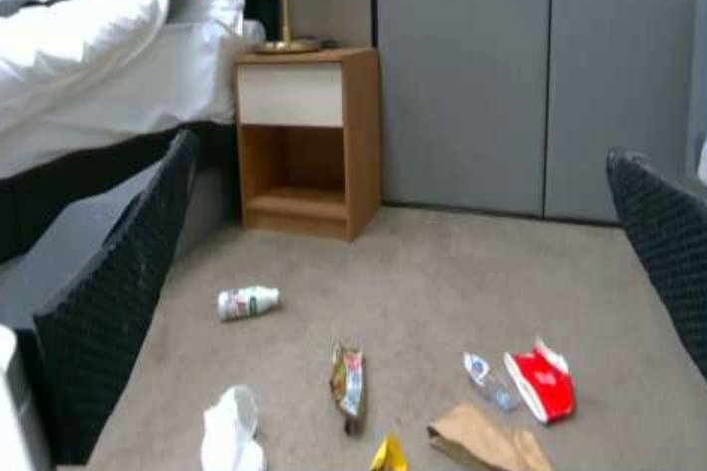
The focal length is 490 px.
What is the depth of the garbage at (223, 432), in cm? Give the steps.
True size ≈ 7.9 cm
Edges: (204, 435), (255, 429)
Size in the image = √((255 − 204)² + (435 − 429)²) = 51 px
Distance from the camera = focal length × true size ÷ size in the image = 490 × 7.9 ÷ 51 = 75.9 cm
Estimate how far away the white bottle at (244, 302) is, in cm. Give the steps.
True size ≈ 13.3 cm
Edges: (218, 307), (278, 297)
Size in the image = √((278 − 218)² + (307 − 297)²) = 61 px
Distance from the camera = focal length × true size ÷ size in the image = 490 × 13.3 ÷ 61 = 106.8 cm
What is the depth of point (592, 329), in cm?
101.2
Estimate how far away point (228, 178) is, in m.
1.584
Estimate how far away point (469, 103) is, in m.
1.555
